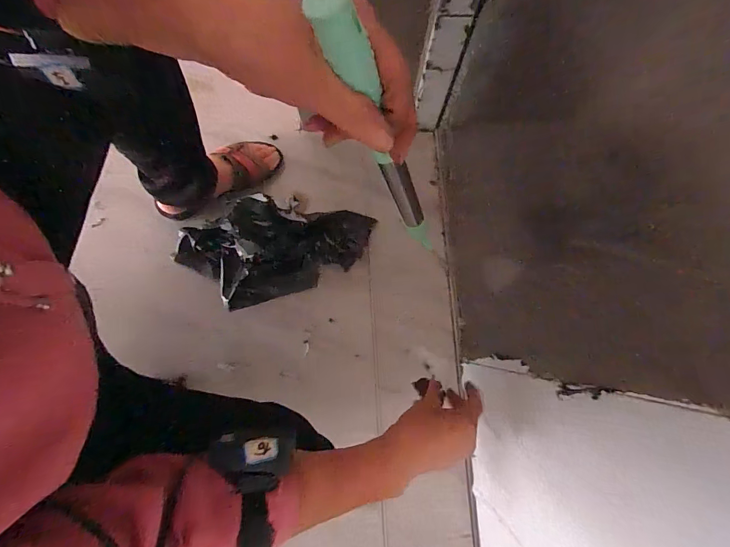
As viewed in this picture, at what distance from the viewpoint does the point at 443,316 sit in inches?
24.97

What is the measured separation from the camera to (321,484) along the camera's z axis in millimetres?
343

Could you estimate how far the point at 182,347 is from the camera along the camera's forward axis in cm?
63.9

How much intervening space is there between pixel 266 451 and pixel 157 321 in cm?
44.3

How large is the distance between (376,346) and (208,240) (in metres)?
0.339

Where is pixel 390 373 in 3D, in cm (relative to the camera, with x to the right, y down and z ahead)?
(4.2, 16.7, 62.2)

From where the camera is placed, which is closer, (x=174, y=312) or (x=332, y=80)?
(x=332, y=80)

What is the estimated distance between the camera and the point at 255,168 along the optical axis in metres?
0.689

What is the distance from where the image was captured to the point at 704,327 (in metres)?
0.448

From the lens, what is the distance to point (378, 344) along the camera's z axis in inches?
25.28

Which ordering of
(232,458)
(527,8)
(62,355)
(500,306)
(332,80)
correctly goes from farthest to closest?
(500,306)
(527,8)
(232,458)
(62,355)
(332,80)

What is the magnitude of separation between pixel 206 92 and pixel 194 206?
27.2 centimetres

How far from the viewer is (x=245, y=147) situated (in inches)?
26.74

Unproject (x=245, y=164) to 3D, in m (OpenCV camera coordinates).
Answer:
(-0.221, -0.202, 0.680)

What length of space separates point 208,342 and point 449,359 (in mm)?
411

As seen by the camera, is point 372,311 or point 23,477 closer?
point 23,477

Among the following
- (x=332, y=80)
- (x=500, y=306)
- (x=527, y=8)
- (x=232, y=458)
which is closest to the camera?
(x=332, y=80)

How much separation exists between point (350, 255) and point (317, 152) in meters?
0.226

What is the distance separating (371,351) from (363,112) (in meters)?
0.486

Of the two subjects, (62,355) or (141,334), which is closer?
(62,355)

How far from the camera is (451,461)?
0.380m

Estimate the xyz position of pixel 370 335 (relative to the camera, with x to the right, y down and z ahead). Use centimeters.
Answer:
(0.9, 10.8, 64.9)

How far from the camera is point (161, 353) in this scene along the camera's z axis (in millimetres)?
633
